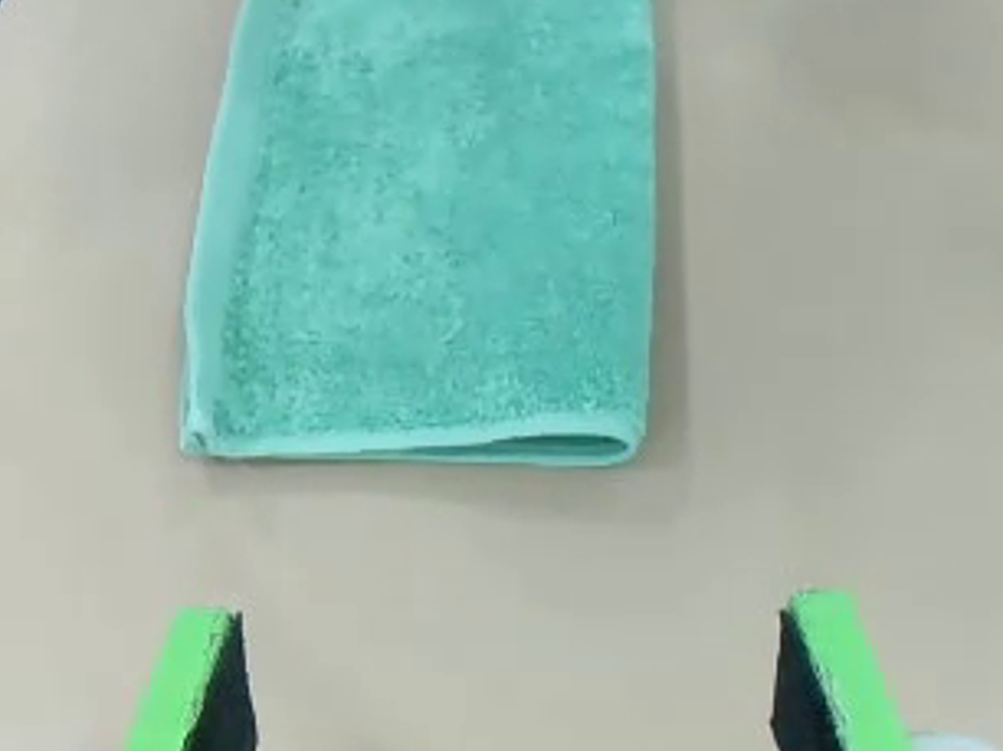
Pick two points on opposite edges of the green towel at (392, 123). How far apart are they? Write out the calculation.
Physical span ≈ 17.3 cm
Edge pixels: (219, 120), (654, 129)
Span in the image = √((654 − 219)² + (129 − 120)²) = 435 px
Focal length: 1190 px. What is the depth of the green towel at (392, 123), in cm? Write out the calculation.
Distance from the camera = focal length × physical span / span in the image = 1190 × 17.3 / 435 = 47.3 cm
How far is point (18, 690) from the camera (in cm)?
37.3
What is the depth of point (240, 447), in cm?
39.8
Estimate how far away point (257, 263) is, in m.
0.438
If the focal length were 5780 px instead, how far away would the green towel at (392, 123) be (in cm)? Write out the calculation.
Distance from the camera = focal length × physical span / span in the image = 5780 × 17.3 / 435 = 229.9 cm
